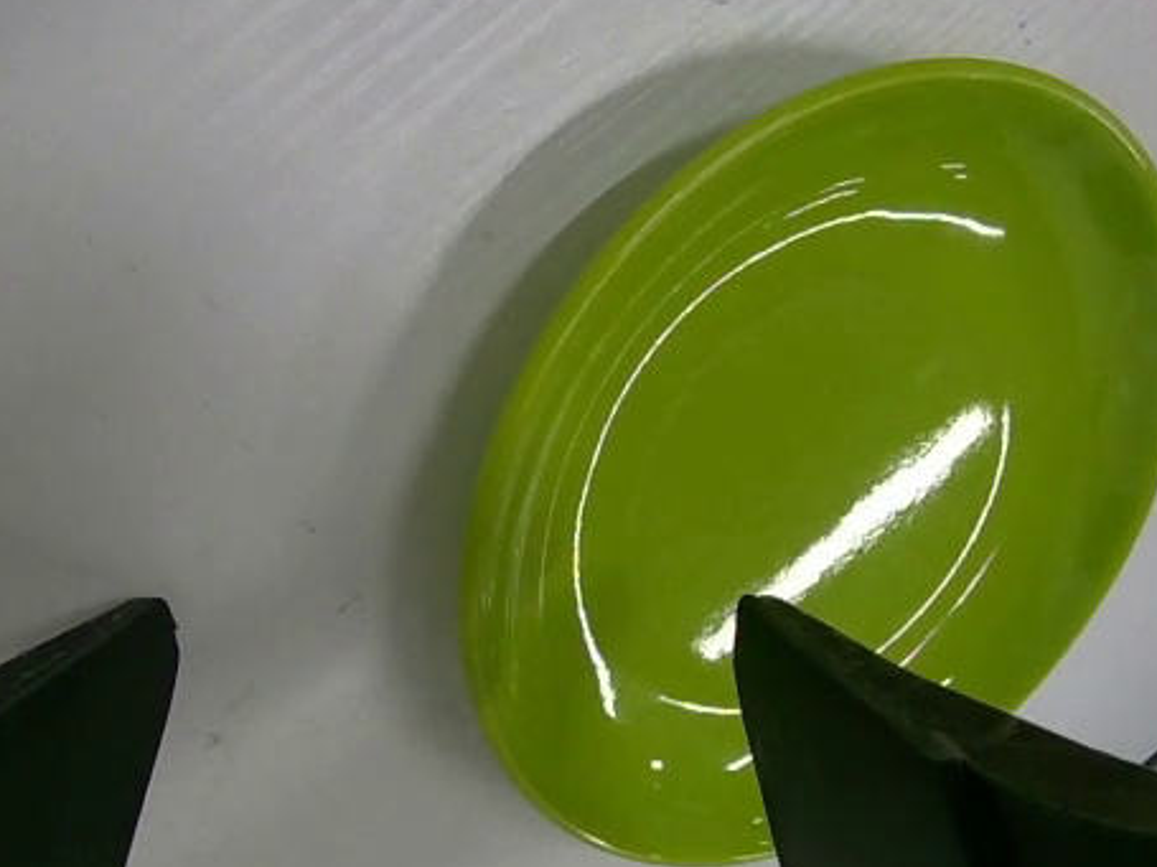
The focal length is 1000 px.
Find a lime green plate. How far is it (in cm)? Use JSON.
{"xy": [865, 380], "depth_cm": 17.4}
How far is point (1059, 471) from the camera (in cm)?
20.1
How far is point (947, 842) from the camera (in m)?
0.079
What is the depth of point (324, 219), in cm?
13.3
